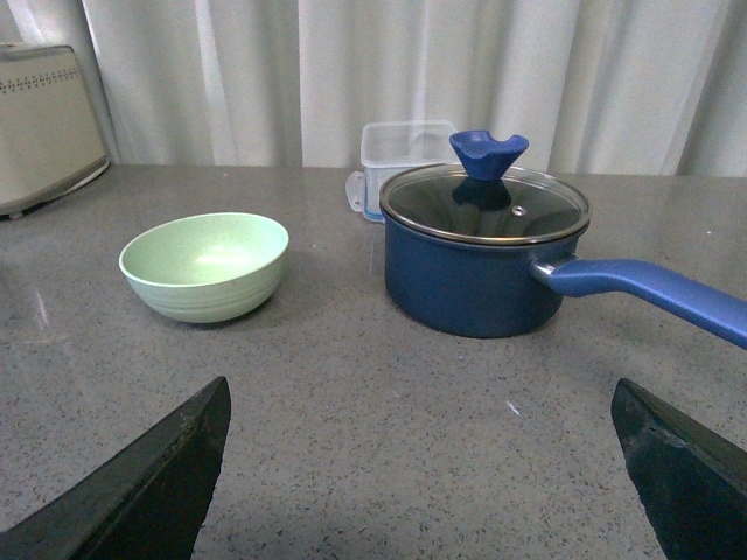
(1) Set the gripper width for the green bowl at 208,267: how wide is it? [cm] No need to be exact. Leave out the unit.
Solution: 12
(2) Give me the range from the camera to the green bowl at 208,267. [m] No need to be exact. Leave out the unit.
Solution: 0.44
